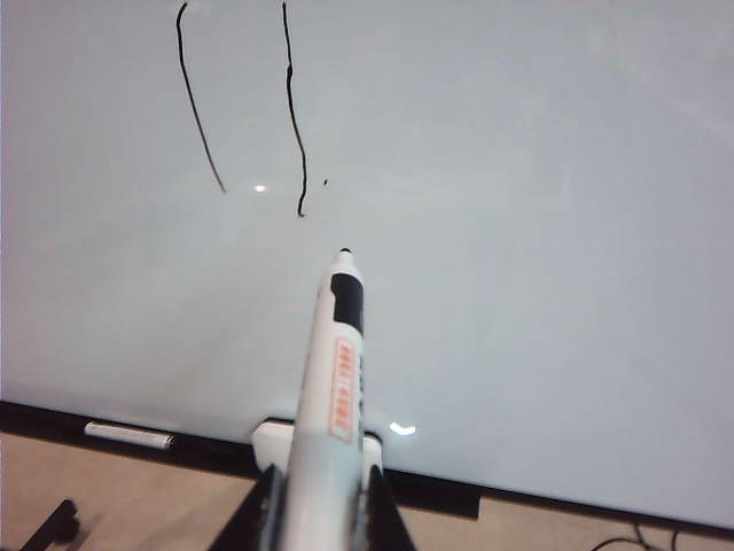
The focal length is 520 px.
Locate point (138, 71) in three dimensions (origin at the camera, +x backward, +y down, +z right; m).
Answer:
(-0.386, -0.149, -0.174)

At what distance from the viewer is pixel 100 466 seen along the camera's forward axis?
1.441 metres

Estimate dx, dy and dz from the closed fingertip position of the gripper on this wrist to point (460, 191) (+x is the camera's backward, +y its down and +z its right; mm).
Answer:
(-273, -96, 70)

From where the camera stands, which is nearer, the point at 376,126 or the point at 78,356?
the point at 376,126

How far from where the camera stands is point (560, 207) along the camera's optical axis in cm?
35.8

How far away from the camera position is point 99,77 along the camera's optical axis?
1.301 feet

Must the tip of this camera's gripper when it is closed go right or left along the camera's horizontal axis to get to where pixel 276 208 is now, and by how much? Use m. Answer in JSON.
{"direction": "left", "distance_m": 0.068}

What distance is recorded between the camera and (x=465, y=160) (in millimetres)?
358

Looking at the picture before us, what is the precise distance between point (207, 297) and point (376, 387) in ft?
0.573

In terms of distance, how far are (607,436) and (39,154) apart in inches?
21.03

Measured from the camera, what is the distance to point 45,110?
1.384 feet

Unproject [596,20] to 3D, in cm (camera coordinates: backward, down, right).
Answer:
(-30.3, -14.6, 12.9)

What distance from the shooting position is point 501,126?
0.342 metres

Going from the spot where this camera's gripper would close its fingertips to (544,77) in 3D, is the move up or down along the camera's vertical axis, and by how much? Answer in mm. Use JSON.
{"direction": "up", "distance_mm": 158}

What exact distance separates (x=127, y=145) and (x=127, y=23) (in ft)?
0.299

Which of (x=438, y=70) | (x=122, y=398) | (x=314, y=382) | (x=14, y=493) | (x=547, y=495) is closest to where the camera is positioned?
(x=314, y=382)

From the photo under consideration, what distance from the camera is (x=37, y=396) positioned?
0.608 meters

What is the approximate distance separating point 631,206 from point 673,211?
26mm

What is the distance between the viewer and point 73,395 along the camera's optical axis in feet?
1.935

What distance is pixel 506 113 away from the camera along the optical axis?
0.338 meters

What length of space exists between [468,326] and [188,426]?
13.19 inches

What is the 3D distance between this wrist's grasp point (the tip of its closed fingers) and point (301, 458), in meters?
0.006

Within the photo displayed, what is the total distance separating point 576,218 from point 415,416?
0.231 metres

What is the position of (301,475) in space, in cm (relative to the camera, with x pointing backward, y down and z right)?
(-9.2, 3.6, -1.3)

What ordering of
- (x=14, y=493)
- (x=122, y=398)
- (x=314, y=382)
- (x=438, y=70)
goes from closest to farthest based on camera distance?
(x=314, y=382), (x=438, y=70), (x=122, y=398), (x=14, y=493)

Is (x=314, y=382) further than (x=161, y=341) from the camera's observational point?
No

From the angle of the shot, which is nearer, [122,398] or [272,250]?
[272,250]
